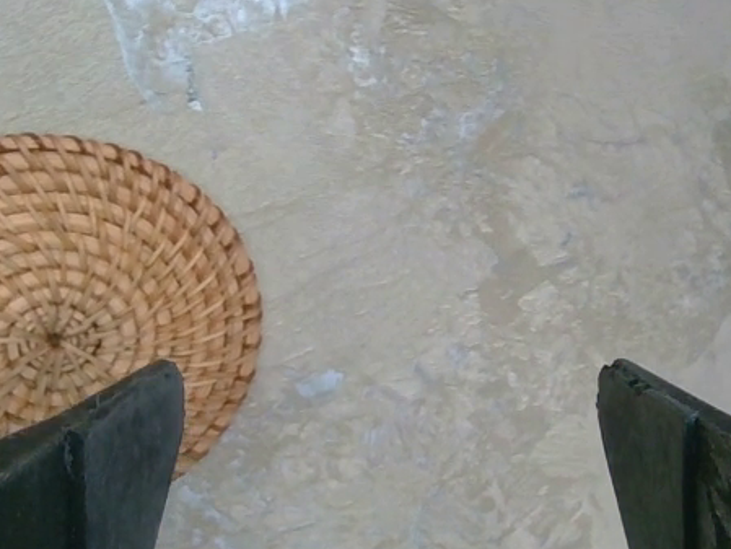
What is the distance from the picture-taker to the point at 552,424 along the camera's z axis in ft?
0.92

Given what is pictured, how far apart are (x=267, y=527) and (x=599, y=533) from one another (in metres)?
0.16

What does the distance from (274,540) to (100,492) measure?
0.14 meters

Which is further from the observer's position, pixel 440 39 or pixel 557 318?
pixel 557 318

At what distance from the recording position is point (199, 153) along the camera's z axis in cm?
19.8

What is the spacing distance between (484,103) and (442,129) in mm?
18

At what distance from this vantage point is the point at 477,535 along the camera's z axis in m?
0.27

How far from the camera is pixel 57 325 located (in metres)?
0.19

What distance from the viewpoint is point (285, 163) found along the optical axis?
210 mm

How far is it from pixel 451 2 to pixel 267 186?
0.268 ft

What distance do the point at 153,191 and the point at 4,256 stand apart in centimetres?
4.0

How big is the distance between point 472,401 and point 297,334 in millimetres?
76

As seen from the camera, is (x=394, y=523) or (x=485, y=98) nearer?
(x=485, y=98)

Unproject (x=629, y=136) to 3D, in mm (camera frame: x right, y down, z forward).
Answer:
(100, -52, 264)

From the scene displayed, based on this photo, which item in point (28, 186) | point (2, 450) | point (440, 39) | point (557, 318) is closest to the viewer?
point (2, 450)

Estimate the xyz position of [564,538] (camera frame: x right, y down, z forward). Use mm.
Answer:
(86, 114, 296)

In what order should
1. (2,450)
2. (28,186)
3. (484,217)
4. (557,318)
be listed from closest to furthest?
(2,450)
(28,186)
(484,217)
(557,318)

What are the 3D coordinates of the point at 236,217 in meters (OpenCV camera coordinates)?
(-0.037, -0.016, 0.207)

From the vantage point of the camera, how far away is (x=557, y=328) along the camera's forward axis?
269 millimetres

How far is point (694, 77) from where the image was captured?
27.2 centimetres

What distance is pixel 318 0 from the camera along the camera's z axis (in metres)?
0.20

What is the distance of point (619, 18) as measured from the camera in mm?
251

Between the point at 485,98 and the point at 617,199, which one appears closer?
the point at 485,98
